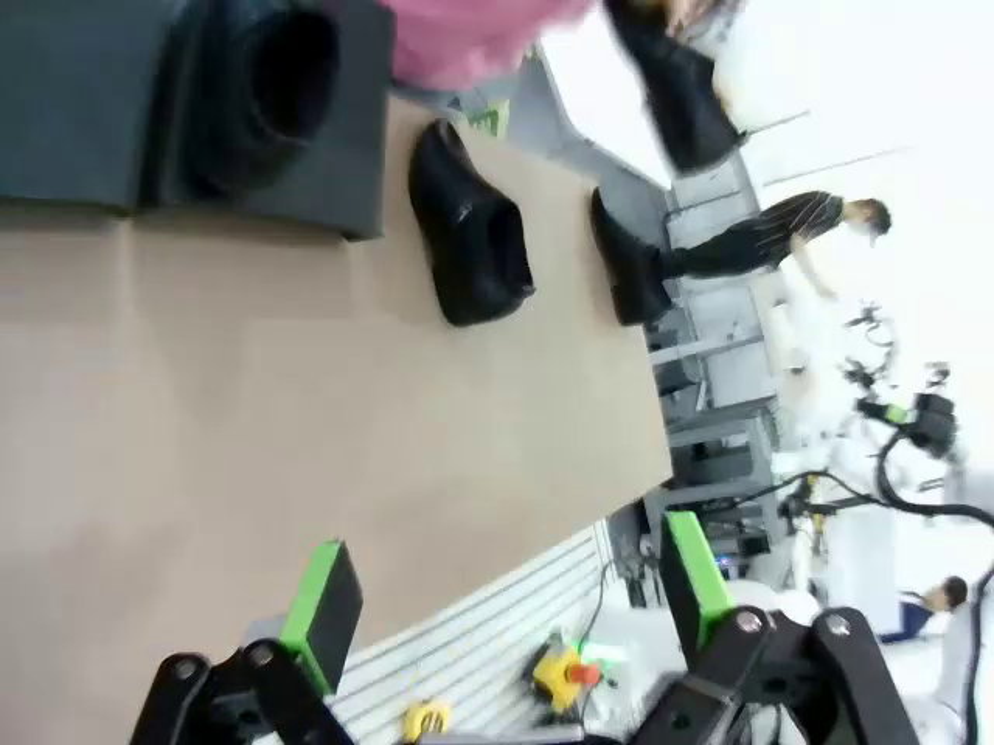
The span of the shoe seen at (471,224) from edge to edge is 112 mm.
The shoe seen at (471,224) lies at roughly 587 mm from the camera.
